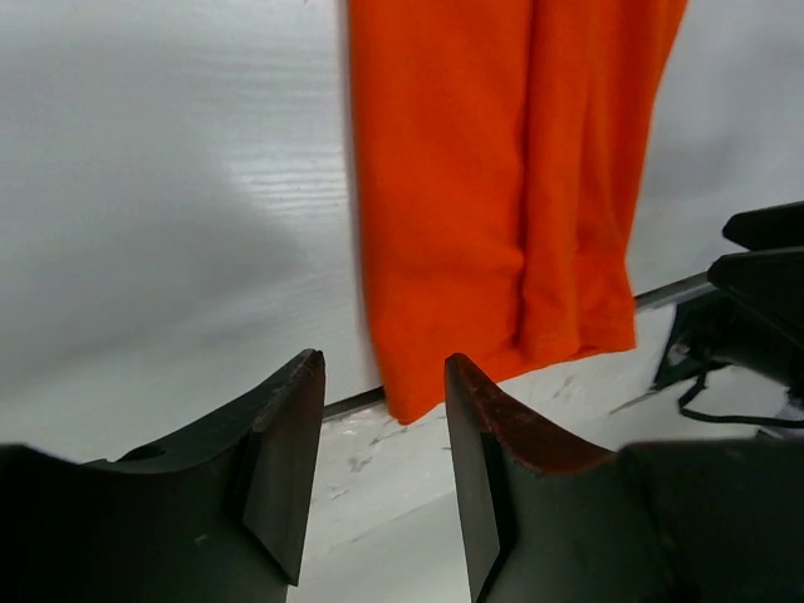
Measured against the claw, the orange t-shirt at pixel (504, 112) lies right.
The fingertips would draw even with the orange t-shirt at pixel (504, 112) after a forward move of 4 inches.
